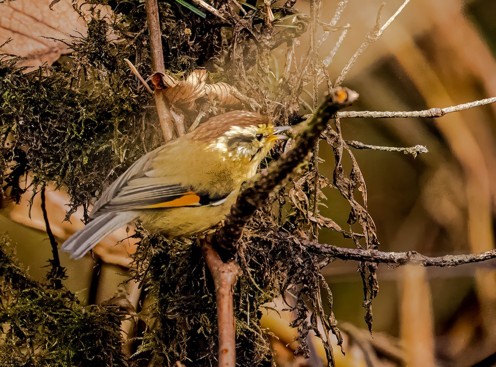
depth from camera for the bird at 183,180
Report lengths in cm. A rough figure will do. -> 19
